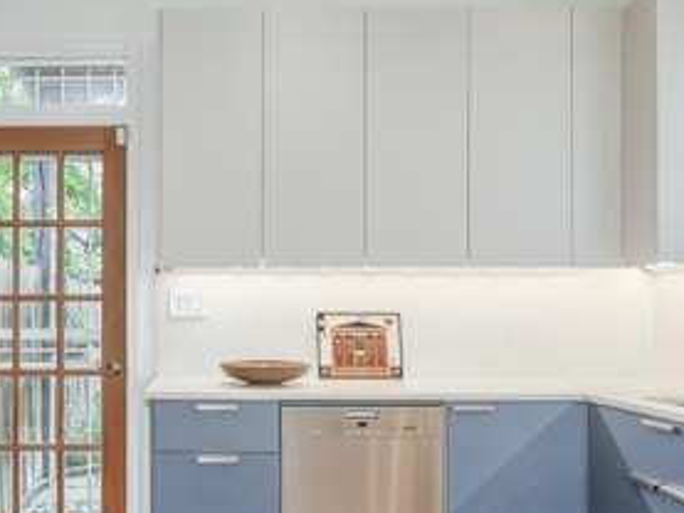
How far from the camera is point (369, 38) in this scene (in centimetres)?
350

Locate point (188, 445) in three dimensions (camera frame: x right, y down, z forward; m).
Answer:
(-0.57, 0.71, 2.97)

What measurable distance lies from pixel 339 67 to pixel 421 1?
2.18ft

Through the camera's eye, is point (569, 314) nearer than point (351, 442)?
No

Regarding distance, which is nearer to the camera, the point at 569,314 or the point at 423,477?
the point at 423,477

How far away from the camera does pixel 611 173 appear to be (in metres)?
3.62

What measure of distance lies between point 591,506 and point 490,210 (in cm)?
121

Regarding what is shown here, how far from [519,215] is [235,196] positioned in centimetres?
117

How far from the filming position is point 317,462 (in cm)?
304

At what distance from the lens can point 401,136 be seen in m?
3.50

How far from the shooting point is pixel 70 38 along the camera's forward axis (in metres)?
3.65

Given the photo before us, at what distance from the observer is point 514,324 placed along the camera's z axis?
384cm

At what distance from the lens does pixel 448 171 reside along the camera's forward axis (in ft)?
11.6

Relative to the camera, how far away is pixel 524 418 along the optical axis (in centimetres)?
316

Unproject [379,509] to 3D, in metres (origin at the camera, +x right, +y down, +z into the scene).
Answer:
(0.13, 0.95, 3.07)

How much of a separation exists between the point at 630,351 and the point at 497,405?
1.03 meters

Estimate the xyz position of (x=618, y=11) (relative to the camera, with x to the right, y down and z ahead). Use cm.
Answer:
(109, -99, 368)

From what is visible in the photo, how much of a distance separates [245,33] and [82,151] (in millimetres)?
909

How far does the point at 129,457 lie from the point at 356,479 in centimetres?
114

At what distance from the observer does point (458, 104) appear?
11.6 feet
